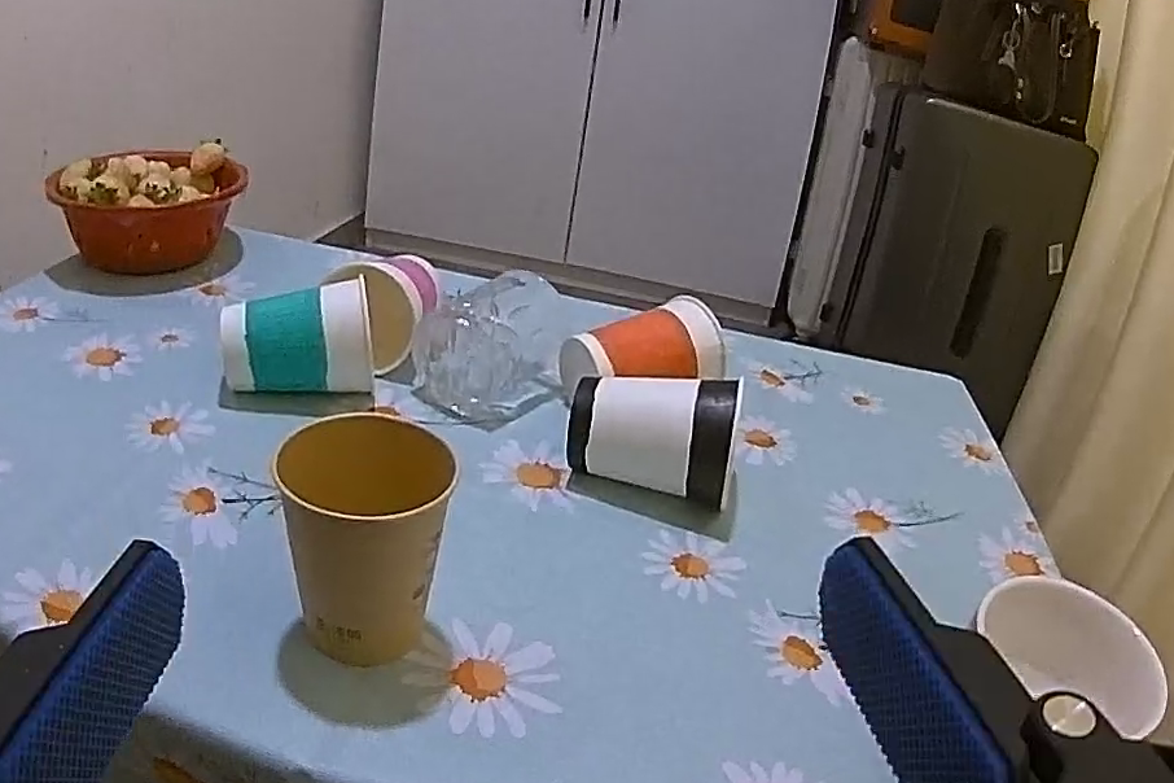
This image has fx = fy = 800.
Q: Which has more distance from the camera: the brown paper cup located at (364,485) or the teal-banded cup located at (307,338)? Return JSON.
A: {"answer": "teal-banded cup"}
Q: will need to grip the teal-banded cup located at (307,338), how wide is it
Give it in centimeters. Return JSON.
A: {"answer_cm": 6.1}
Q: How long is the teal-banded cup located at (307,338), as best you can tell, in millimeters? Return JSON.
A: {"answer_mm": 92}
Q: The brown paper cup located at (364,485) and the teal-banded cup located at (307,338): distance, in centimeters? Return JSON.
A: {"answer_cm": 16.6}
